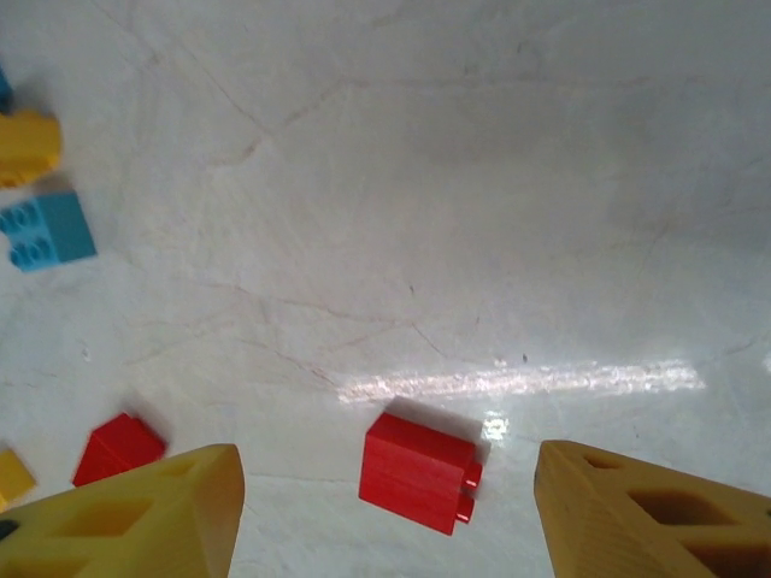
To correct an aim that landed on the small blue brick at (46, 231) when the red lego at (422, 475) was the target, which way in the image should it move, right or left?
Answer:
right
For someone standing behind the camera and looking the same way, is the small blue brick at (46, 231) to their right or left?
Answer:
left
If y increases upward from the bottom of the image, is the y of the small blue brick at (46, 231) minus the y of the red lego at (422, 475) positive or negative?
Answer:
positive
